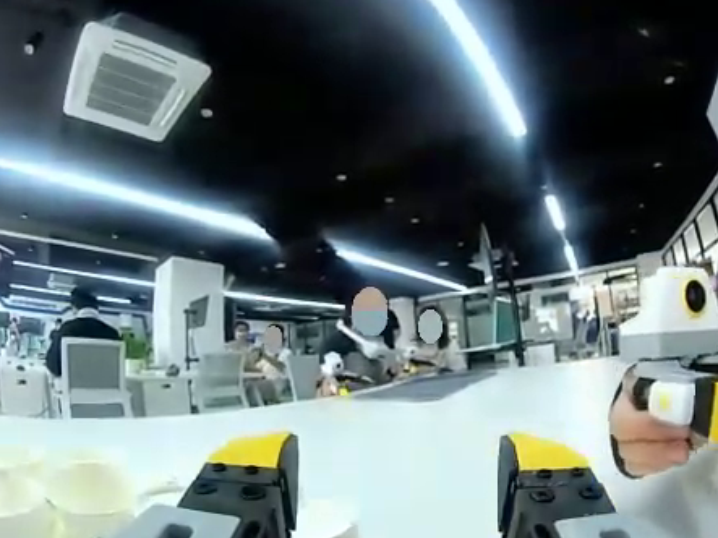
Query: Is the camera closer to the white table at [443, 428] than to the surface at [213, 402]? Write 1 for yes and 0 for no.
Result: 1
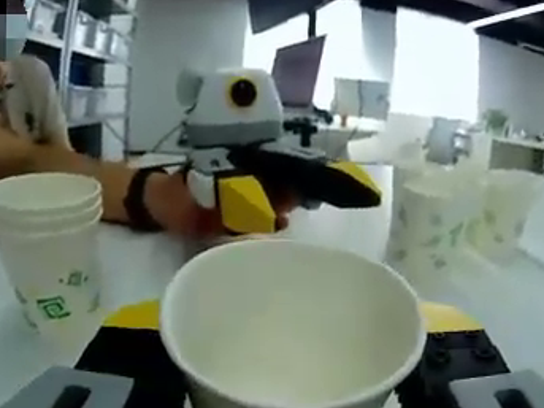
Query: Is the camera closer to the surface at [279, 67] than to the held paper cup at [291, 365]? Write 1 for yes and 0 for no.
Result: 0
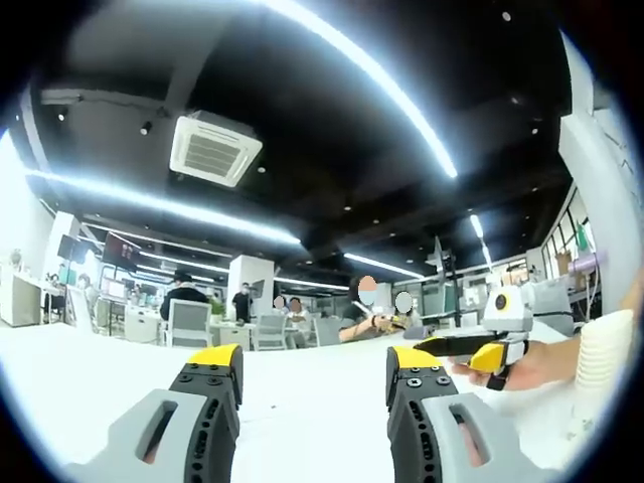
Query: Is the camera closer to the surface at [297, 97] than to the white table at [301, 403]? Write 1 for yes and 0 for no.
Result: 0
